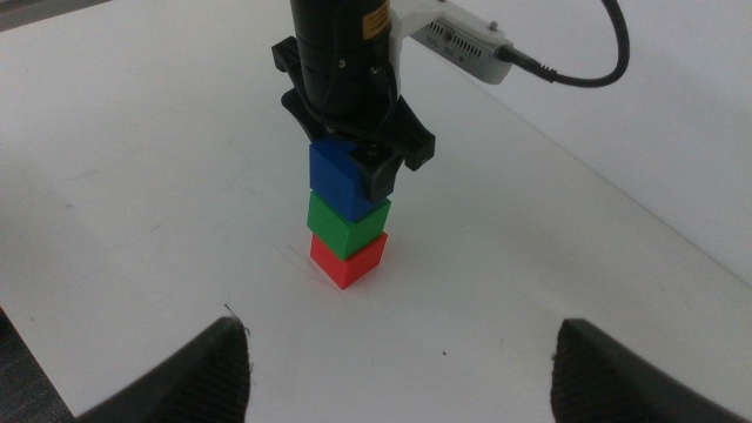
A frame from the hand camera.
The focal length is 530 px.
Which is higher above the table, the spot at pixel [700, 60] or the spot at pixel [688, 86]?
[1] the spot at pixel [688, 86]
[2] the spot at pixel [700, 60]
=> 2
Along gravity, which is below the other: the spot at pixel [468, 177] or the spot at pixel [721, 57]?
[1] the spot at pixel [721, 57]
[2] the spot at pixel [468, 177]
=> 2
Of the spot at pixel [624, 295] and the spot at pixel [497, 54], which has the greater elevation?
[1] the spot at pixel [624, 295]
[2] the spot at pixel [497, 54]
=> 2
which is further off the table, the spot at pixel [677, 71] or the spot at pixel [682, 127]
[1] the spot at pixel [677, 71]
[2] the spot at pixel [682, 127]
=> 1
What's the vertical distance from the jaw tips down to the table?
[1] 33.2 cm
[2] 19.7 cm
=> 1
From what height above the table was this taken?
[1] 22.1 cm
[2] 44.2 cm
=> 2
